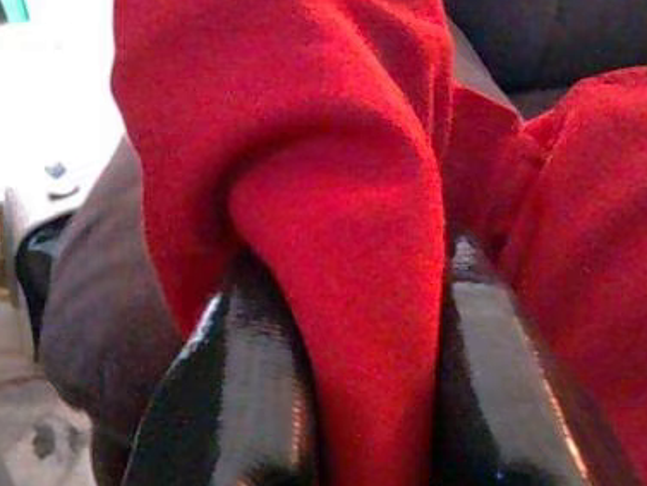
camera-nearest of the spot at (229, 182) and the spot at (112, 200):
the spot at (229, 182)
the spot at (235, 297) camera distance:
7cm
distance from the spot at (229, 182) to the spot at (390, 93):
2cm
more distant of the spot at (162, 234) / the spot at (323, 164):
the spot at (162, 234)
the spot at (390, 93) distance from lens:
8cm
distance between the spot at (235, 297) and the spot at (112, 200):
24cm
